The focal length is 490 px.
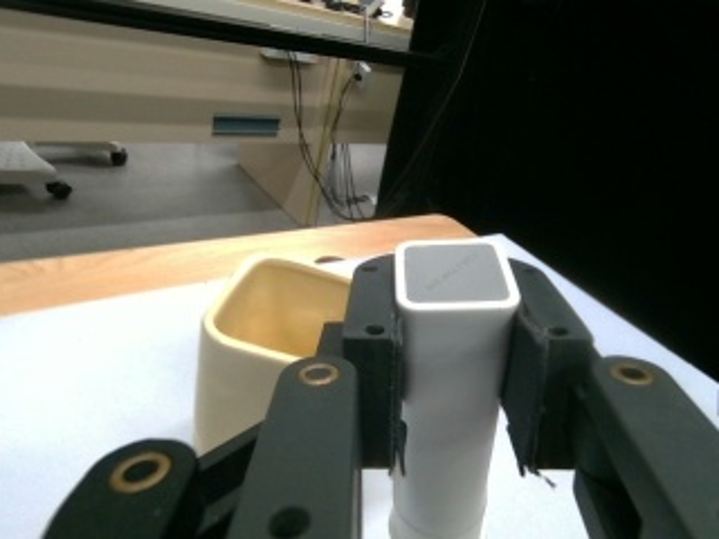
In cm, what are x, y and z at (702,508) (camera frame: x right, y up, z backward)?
(3.3, -2.3, -4.4)

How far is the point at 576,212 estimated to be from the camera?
1323mm

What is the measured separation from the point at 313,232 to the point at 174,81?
3.244ft

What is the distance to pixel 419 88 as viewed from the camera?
1438mm

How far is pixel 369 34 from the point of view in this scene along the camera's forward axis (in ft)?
5.035

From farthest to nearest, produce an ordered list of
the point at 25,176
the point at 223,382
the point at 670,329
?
1. the point at 25,176
2. the point at 670,329
3. the point at 223,382

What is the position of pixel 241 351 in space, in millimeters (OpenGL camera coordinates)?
(-50, -35, -211)

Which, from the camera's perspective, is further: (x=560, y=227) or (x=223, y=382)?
(x=560, y=227)

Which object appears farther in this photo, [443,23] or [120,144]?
[120,144]

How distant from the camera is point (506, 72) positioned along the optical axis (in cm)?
141.6

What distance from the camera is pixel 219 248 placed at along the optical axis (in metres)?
0.509

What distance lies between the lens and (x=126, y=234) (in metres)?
1.566

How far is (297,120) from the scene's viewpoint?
159.2 centimetres

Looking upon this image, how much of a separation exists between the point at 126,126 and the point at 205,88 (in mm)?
233

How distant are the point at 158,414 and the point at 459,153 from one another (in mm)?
1409

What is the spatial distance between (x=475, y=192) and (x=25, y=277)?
1410 millimetres

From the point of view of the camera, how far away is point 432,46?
4.517 ft

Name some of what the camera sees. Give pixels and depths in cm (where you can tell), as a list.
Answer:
- cream satin cup [255,337]
- smooth white plastic tube [446,371]: 9.0 cm
